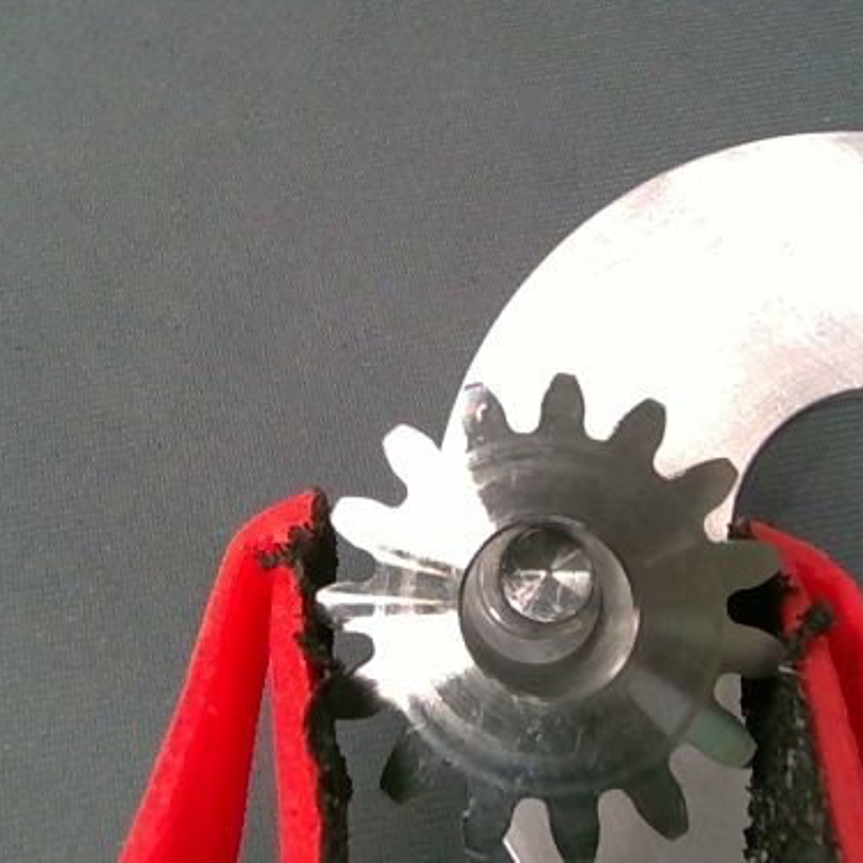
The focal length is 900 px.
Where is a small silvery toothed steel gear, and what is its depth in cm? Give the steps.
Location: (544, 608)
Endpoints: (361, 685), (766, 546)
Span in the image = √((766 − 361)² + (685 − 546)²) = 428 px
Real span ≈ 3.8 cm
Depth = focal length × real span ÷ span in the image = 900 × 3.8 ÷ 428 = 8.0 cm
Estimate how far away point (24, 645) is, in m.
0.130
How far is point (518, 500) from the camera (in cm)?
7.8
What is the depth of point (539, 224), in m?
0.146
